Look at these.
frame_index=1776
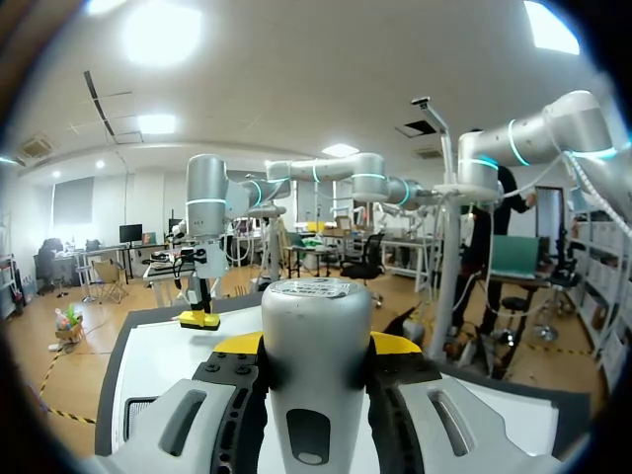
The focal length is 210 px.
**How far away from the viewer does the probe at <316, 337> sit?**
Roughly 0.07 m

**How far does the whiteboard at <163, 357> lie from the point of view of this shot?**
Roughly 0.33 m

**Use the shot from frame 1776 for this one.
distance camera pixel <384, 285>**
Roughly 3.28 m

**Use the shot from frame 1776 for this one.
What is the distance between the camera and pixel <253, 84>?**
Roughly 1.77 m

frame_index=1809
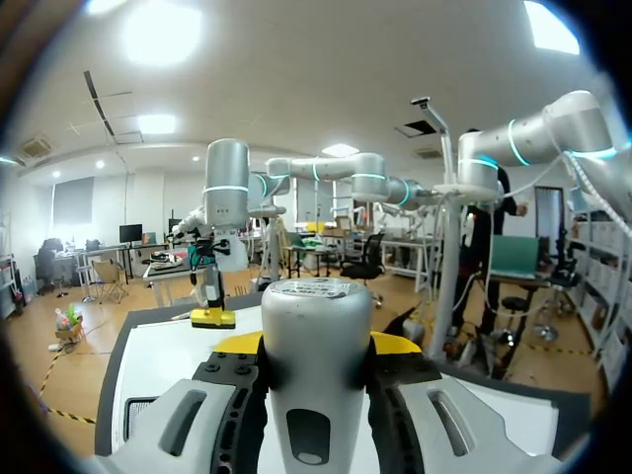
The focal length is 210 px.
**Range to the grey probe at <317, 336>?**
Roughly 0.07 m

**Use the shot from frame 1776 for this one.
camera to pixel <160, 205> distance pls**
Roughly 3.68 m

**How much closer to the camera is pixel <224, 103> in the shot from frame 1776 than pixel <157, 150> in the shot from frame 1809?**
0.62 m

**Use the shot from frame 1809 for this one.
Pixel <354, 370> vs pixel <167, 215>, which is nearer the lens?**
Pixel <354, 370>

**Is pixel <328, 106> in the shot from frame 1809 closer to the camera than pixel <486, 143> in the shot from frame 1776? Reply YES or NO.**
NO

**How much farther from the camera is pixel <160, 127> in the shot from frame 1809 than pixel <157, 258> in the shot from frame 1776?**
0.78 m

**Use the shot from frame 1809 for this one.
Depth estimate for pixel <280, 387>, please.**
Roughly 0.08 m

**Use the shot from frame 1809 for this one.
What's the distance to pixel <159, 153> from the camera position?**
Roughly 2.84 m

